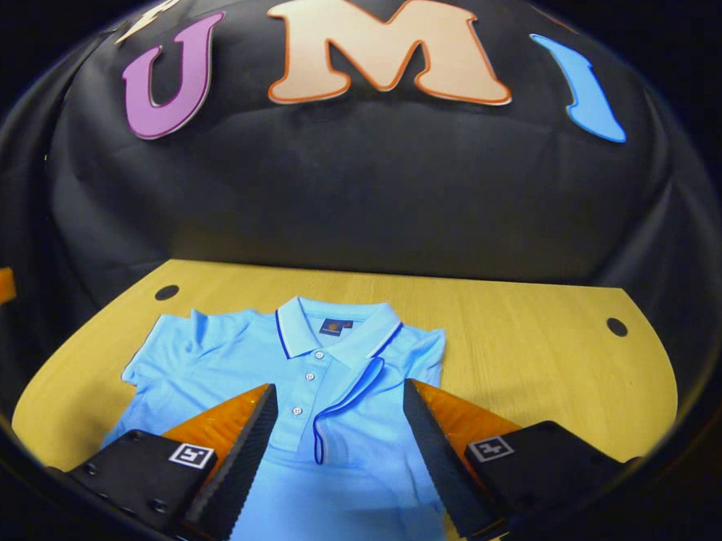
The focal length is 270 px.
Q1. From this vantage point, how far off is the point at (441, 147) (inches)? Round it. Tell me briefly.
A1. 13 in.

Q2. From the camera, how far is the point at (551, 252) (inches)? Round it. Tell me briefly.
A2. I'd say 15 in.

Q3. At what distance from the camera does the point at (309, 364) appear (inches)? Round it. Tell me briefly.
A3. 11 in, roughly.

Q4. Quick one: the point at (175, 146) or the point at (220, 357), which is farther out from the camera? Tell me briefly.
A4. The point at (175, 146), by depth.

Q5. Tell me how far into the scene the point at (446, 338) sits, measured from the camera. Give it in inches. Round it. Tell me briefly.
A5. 13 in or so.

Q6. For this image, determine the depth of the point at (373, 133). Give it in inches. Round it. Tell me briefly.
A6. Approximately 13 in.

Q7. So how far is the point at (551, 252) from the point at (220, 357) (inches)? Round it. Tell me briefly.
A7. Looks like 22 in.

